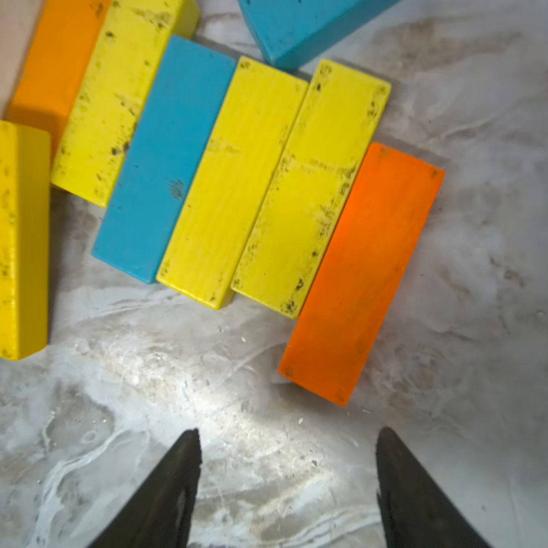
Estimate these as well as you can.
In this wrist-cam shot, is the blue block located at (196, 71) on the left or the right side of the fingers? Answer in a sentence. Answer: Relative to the gripper, the blue block located at (196, 71) is on the left.
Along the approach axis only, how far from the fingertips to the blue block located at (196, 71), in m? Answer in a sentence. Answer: The along-axis distance from the fingertips to the blue block located at (196, 71) works out to 0.079 meters.
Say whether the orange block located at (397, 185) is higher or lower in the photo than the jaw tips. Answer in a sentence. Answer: In the photo, the orange block located at (397, 185) appears higher than the jaw tips.
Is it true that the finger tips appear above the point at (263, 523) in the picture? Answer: Yes.
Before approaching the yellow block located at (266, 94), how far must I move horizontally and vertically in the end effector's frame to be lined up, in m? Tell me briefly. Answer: Shift 0.010 meters to the left and 0.092 meters up.
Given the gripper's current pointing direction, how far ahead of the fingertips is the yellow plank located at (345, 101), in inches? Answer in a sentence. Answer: The fingertips would draw even with the yellow plank located at (345, 101) after a forward move of 2.7 inches.
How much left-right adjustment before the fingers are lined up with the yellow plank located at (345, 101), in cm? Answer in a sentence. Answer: The lateral shift required before the jaws line up with the yellow plank located at (345, 101) is 2.0 centimeters to the right.
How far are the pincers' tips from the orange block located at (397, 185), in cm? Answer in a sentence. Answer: The distance separating the orange block located at (397, 185) from the fingertips is 9.2 centimeters.
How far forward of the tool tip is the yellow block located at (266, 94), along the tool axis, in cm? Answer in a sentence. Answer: Measured along the approach axis, the fingertips are short of the yellow block located at (266, 94) by 7.4 centimeters.
